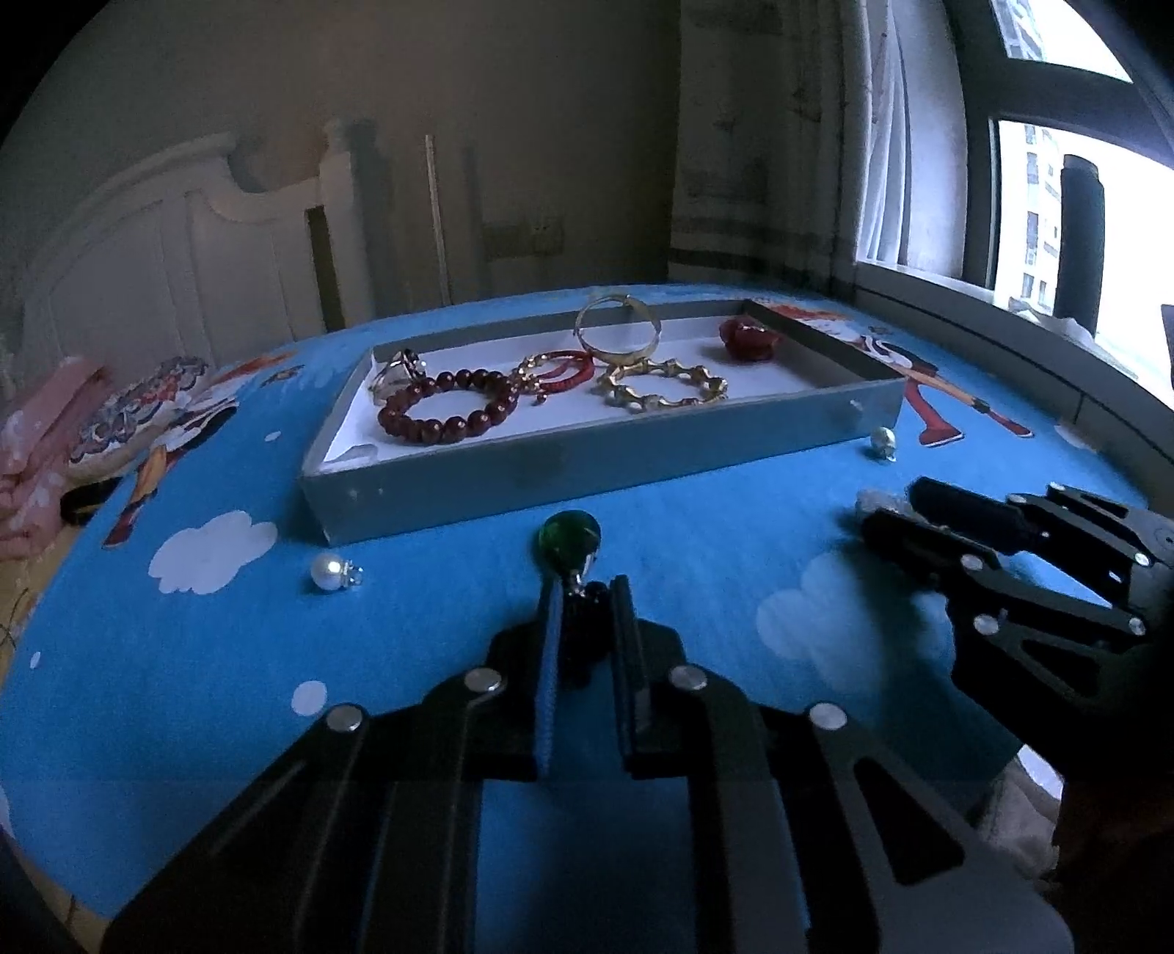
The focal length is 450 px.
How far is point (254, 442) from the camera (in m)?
0.25
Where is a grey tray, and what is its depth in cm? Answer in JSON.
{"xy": [588, 459], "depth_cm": 16.9}
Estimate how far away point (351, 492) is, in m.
0.15
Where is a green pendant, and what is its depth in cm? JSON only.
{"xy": [569, 533], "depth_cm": 15.1}
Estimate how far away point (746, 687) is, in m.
0.11
